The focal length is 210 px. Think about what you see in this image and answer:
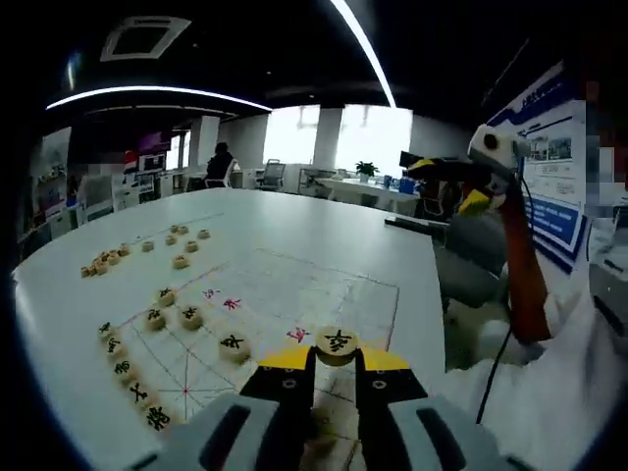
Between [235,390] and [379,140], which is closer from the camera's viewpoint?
[235,390]

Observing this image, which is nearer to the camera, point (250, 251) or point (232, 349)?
point (232, 349)

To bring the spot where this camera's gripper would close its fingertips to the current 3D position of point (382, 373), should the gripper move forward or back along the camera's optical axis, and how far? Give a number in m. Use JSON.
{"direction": "back", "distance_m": 0.049}

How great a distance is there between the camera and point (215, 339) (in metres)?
0.158

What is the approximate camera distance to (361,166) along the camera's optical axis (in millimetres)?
3031

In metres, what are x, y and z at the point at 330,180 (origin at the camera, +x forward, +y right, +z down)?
(2.350, 0.022, -0.875)

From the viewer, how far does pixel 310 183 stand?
4.783m

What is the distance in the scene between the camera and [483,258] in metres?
0.947

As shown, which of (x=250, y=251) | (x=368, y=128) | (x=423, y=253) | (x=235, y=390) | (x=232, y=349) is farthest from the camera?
(x=368, y=128)

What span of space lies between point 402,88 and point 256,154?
430.4 cm

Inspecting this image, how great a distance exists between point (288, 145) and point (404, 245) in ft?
18.000

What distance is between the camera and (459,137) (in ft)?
11.212

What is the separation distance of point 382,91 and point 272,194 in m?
4.129

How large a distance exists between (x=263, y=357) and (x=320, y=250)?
0.239 meters

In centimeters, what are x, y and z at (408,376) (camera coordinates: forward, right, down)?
(7.0, 3.3, 5.0)

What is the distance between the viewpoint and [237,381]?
12.5cm

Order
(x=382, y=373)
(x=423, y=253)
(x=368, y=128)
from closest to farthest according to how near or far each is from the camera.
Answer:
(x=382, y=373)
(x=423, y=253)
(x=368, y=128)

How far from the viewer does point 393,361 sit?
0.277 ft

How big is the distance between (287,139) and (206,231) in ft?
18.075

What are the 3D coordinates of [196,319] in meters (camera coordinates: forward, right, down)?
(0.164, -0.127, 0.063)

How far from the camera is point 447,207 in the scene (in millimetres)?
3379

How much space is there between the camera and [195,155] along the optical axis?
4.668 metres

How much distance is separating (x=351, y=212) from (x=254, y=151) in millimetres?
5883

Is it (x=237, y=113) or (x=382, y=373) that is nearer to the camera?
(x=382, y=373)

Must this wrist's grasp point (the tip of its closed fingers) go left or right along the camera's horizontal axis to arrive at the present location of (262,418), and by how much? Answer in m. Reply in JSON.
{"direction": "left", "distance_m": 0.017}

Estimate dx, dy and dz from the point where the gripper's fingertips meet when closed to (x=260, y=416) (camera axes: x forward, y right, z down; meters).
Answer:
(-0.078, -0.018, -0.001)

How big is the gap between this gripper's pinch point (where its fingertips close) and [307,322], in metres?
0.079
